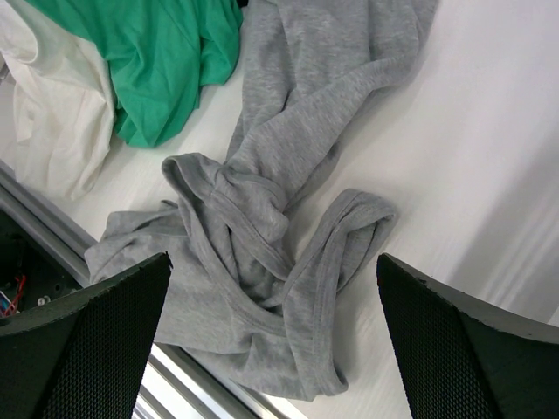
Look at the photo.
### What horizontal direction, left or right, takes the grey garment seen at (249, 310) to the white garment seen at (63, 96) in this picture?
left

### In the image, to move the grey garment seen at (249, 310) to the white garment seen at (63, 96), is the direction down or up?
up

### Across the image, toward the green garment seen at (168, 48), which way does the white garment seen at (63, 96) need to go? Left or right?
right

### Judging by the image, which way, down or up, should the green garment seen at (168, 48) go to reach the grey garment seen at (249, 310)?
down

